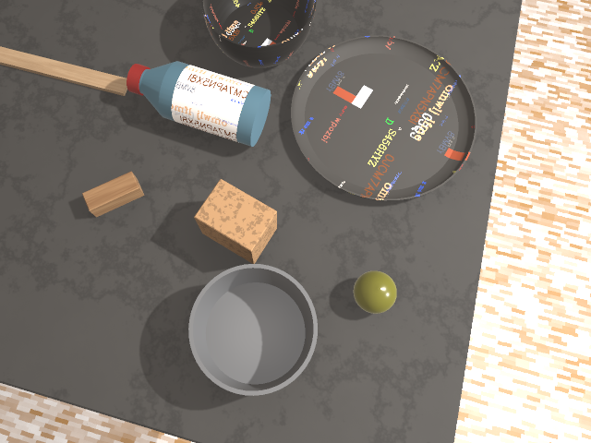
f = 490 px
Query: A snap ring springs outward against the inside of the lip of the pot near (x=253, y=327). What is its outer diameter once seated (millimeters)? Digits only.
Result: 101
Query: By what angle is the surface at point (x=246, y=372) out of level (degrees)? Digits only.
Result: 0
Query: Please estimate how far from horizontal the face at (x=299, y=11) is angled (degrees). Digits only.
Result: 65
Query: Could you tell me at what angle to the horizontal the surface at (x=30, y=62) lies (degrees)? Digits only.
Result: 0
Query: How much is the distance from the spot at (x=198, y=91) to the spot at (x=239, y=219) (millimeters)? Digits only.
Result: 137
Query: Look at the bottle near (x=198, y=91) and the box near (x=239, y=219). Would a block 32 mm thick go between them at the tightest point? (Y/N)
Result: Y
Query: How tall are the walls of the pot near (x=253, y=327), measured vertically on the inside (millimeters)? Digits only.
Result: 52
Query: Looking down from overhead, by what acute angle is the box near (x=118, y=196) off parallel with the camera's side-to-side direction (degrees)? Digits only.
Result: 28
